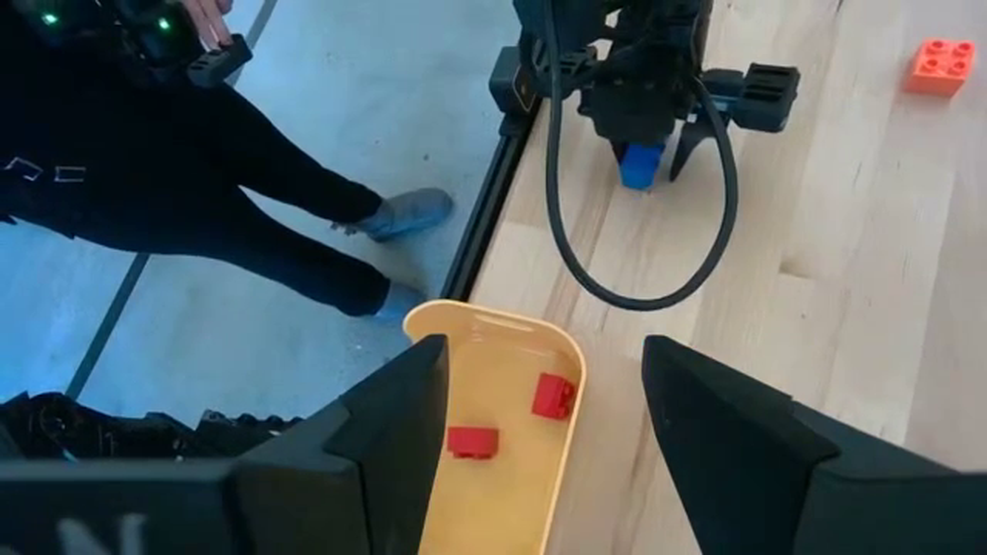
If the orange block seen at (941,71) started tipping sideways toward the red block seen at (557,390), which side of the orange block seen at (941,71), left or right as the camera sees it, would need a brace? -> left
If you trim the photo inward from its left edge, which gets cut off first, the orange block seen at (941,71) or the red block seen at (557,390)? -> the red block
